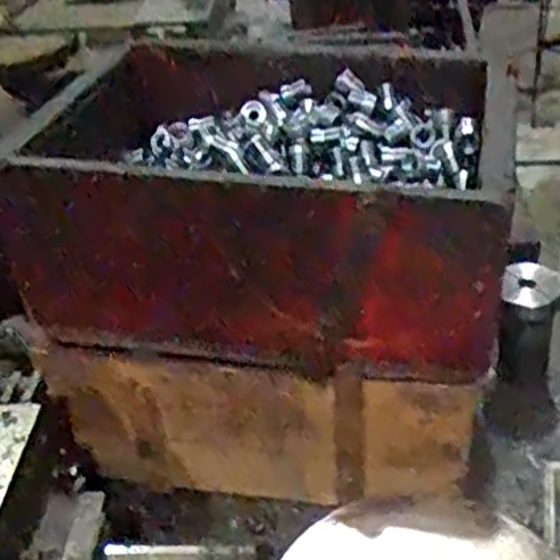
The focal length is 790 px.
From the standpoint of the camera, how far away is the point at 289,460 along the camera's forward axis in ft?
2.185

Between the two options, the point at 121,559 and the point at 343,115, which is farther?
the point at 343,115

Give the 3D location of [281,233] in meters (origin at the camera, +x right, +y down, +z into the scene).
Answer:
(0.001, -0.031, 0.532)

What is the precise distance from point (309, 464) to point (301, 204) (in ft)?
0.830

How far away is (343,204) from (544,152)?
0.397 m

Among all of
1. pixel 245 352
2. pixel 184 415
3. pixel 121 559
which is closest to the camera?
pixel 121 559

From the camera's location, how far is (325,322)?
56.4 centimetres

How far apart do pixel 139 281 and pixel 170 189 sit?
3.52 inches

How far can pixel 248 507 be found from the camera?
71.1 cm

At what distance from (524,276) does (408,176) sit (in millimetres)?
205

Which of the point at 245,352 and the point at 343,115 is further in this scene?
the point at 343,115

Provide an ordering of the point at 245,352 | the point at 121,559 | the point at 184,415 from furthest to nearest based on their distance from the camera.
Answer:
the point at 184,415
the point at 245,352
the point at 121,559

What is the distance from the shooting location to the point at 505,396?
2.505ft

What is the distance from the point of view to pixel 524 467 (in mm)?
717

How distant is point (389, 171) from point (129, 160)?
8.95 inches

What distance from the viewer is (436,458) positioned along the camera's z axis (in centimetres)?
60.9

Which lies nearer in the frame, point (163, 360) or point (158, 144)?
point (163, 360)

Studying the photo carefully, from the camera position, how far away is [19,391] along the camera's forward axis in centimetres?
57.3

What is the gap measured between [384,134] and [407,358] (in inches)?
7.25

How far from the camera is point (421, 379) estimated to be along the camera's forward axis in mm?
570

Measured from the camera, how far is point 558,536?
601 millimetres

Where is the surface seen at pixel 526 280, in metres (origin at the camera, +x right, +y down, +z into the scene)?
(0.232, 0.000, 0.740)

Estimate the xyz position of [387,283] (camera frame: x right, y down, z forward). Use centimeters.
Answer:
(7.4, 0.3, 54.3)
